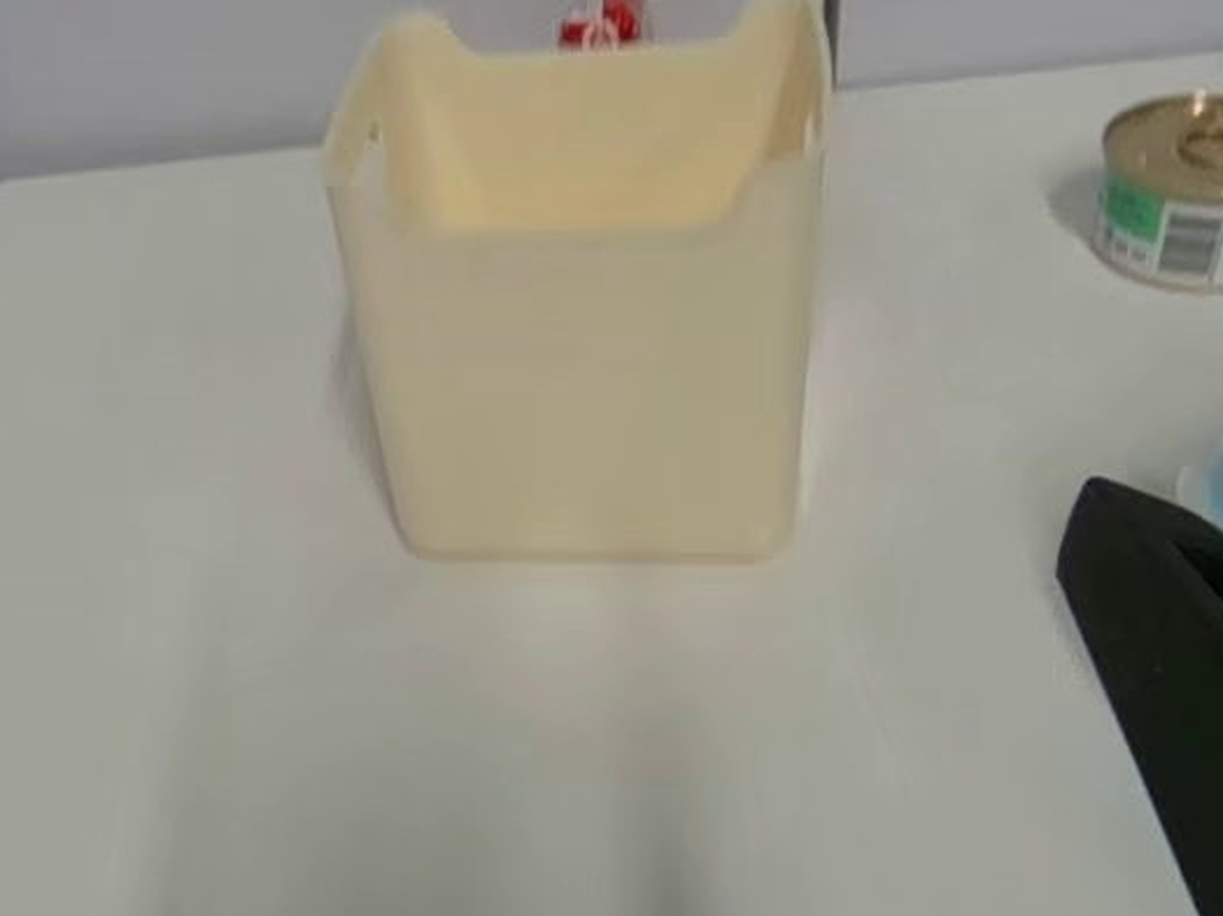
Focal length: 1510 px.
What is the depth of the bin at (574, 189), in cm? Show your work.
Physical size: about 13.7 cm
Opposite edges: (576, 52), (576, 558)
Size in the image = 558 - 52 = 506 px
Distance = focal length * physical size / size in the image = 1510 * 13.7 / 506 = 40.9 cm
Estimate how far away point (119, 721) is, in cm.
39.8
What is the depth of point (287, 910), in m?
0.344
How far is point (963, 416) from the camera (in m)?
0.443
